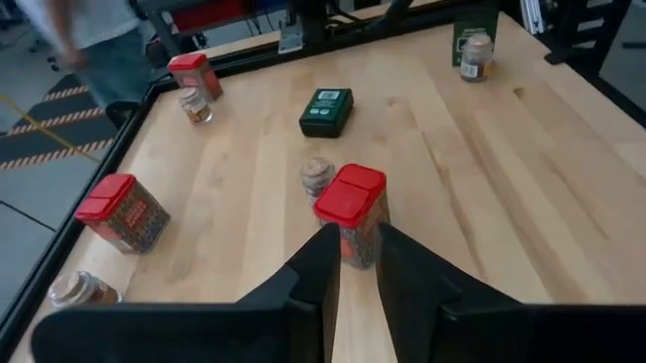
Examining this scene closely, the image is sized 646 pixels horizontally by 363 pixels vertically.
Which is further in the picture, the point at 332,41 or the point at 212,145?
the point at 332,41

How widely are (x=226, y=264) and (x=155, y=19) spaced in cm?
235.4

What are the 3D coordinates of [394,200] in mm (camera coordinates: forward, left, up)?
(373, -78, -18)

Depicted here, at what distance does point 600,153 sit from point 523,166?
0.080 metres

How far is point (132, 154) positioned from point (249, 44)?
14.61 inches

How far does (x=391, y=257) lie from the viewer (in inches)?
3.38

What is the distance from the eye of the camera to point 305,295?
61mm

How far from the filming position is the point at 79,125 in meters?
2.626

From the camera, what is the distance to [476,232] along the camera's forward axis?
32.3 cm

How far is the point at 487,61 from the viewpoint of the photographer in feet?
1.532

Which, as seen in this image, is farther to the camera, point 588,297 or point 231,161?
point 231,161

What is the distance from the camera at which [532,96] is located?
44.0 centimetres

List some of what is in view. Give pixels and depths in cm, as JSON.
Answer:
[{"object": "red tin", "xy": [350, 207], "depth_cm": 27.5}]

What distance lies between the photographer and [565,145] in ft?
1.216

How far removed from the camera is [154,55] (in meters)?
2.296

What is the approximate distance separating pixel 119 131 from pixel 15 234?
6.325 feet

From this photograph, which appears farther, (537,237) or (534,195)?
(534,195)

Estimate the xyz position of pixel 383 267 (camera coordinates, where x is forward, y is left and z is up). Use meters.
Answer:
(0.094, -0.017, -0.024)
